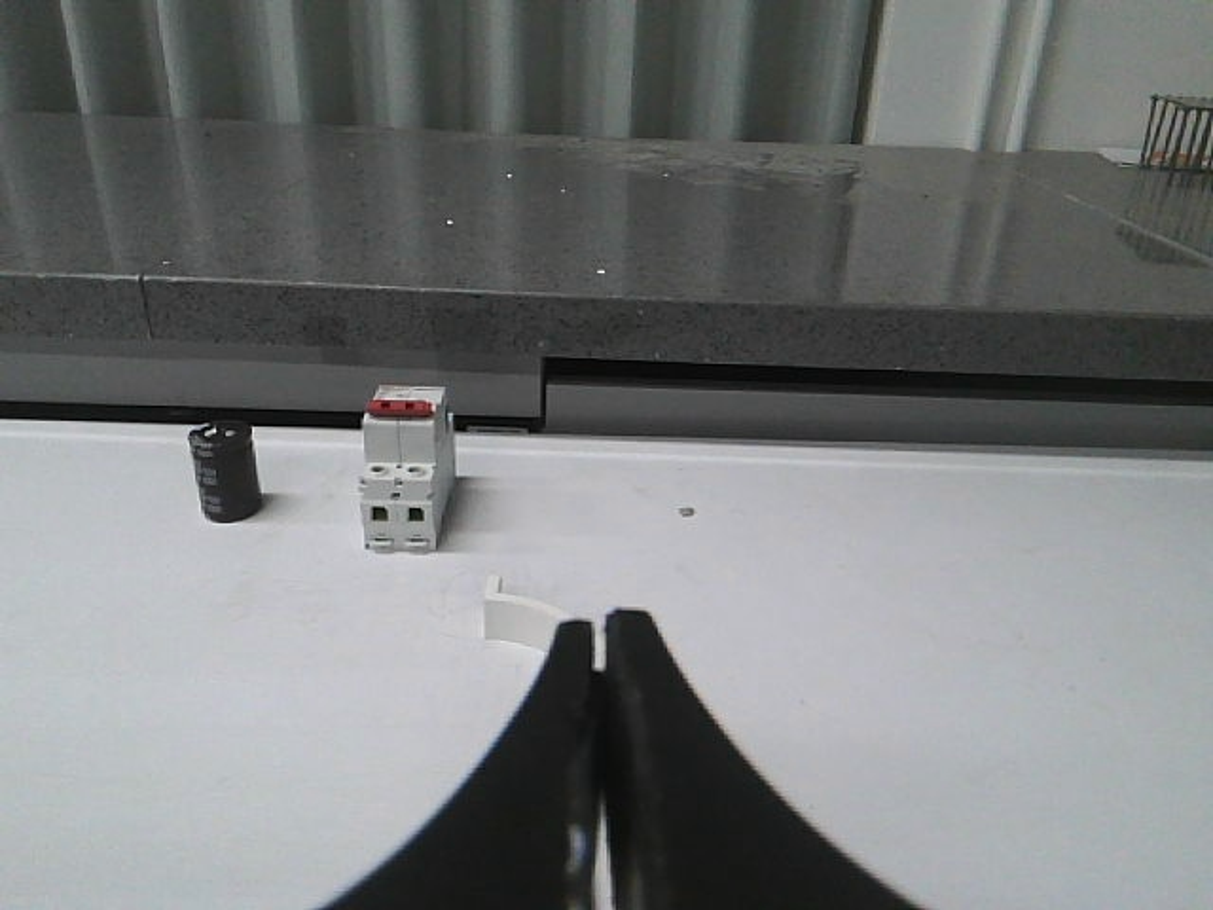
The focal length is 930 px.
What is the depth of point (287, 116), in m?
1.064
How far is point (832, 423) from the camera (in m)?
0.592
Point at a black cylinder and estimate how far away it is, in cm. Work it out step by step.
Location: (220, 446)
Opposite edges: (217, 421), (235, 520)
Size in pixels = sqrt((235 - 217)^2 + (520 - 421)^2) = 101 px
Physical size ≈ 5.2 cm
Depth = focal length * physical size / size in pixels = 930 * 5.2 / 101 = 47.9 cm
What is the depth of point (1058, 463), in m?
0.580
